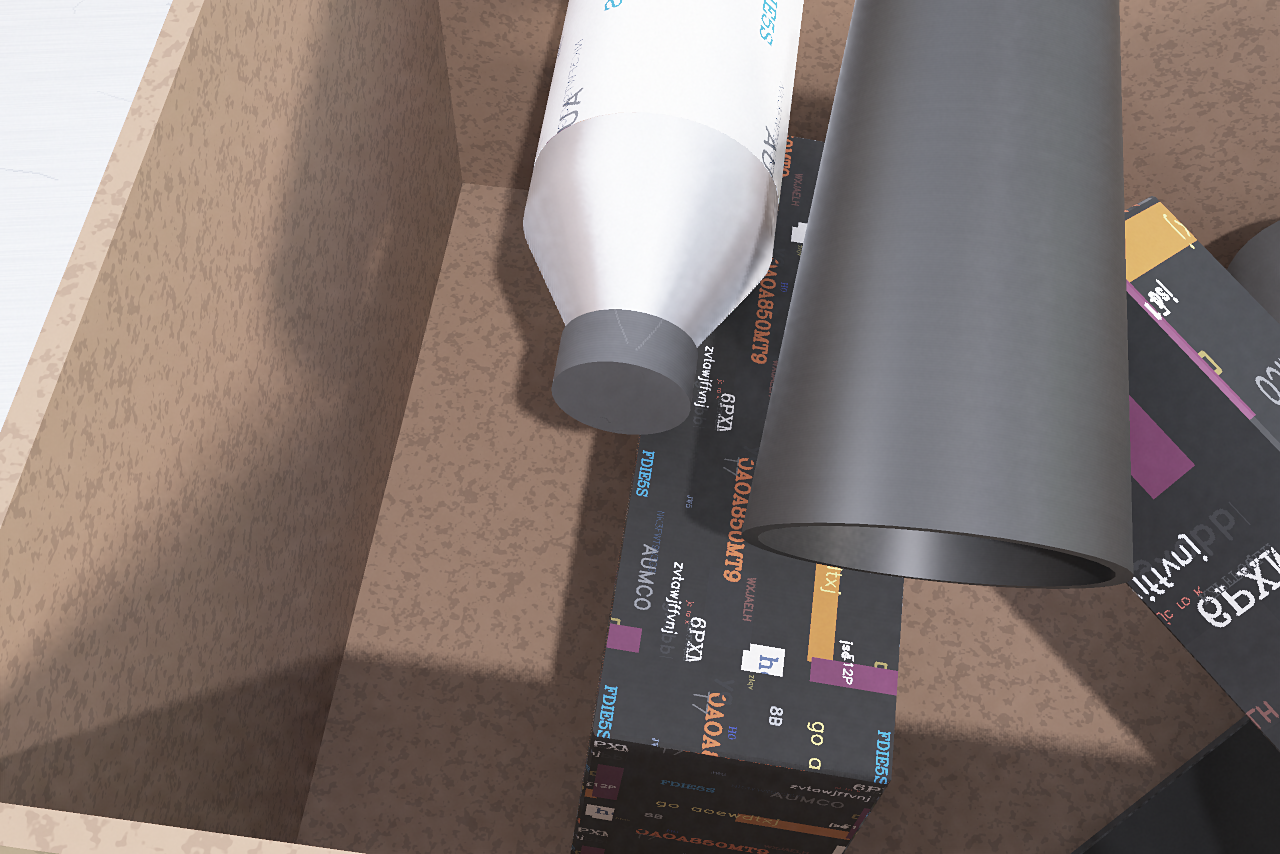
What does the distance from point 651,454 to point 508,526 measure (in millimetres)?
119

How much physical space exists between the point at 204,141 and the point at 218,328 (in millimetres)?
39

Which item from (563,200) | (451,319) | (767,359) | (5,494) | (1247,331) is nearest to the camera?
(5,494)

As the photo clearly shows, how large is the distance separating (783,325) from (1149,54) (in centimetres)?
14.9

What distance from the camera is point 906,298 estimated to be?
0.279m

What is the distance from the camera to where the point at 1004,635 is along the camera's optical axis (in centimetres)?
47.2

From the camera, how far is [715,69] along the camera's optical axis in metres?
0.368

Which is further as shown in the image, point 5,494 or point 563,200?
point 563,200

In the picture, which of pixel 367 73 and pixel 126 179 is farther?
pixel 367 73

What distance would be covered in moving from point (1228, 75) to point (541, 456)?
224mm

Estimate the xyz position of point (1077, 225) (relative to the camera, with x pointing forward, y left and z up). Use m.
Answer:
(0.284, -0.074, 0.034)

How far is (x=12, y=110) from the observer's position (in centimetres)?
57.7

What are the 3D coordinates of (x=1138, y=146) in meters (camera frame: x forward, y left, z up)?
(0.499, -0.148, 0.083)

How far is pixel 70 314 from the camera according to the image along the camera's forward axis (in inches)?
10.34

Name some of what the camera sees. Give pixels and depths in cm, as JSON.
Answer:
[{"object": "bottle", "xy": [657, 192], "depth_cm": 35.3}]

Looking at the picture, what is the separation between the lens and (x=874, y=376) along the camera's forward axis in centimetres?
27.7

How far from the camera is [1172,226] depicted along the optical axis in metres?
0.349

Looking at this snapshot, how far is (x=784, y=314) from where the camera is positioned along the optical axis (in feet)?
1.323
